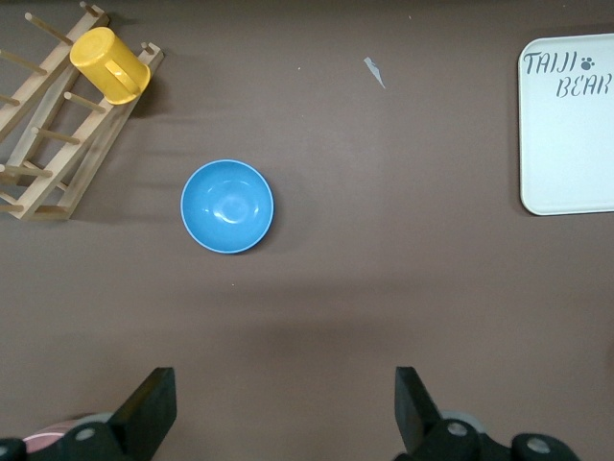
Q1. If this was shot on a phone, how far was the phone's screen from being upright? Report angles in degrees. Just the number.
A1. 86

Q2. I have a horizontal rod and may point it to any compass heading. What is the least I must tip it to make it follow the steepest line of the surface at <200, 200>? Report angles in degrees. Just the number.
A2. 36

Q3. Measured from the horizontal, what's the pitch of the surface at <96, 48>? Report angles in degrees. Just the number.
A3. 25

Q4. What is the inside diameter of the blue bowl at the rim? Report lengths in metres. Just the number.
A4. 0.125

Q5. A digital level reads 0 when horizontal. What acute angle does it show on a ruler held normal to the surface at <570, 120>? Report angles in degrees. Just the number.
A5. 89

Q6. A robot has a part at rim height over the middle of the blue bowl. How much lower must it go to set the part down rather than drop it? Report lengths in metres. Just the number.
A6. 0.033

